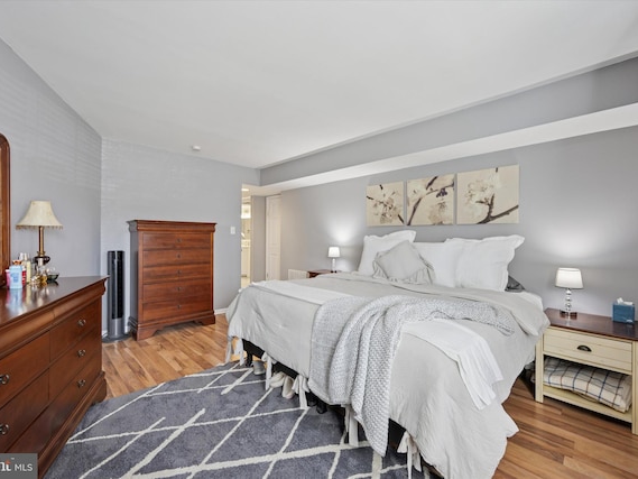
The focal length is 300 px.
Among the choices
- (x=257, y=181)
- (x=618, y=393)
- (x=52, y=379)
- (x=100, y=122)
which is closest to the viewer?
(x=52, y=379)

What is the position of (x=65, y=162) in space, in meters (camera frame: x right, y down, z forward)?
(-2.42, -0.74, 2.89)

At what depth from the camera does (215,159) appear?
4.76m

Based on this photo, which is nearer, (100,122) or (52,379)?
(52,379)

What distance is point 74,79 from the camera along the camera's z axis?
2.38 metres

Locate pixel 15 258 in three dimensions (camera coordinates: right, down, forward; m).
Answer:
(-2.18, 0.14, 2.17)

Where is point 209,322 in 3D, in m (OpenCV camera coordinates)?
(-1.52, 1.15, 4.19)

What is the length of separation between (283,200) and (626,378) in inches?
196

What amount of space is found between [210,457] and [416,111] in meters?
3.14

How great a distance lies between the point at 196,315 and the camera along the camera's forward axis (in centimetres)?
405

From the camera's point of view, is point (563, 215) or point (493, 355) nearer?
point (493, 355)

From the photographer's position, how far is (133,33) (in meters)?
1.83

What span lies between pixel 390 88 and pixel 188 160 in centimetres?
323

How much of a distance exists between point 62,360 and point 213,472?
3.34 ft

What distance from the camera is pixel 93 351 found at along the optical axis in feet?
6.85

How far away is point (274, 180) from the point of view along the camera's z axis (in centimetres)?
516

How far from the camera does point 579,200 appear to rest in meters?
2.59

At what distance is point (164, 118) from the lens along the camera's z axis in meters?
3.14

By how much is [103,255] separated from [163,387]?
2.23 meters

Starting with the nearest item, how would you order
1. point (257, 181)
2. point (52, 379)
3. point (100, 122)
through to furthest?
point (52, 379), point (100, 122), point (257, 181)

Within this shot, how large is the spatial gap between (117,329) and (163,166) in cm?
221

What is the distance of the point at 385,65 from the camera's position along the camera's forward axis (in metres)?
2.17

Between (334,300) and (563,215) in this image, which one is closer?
(334,300)
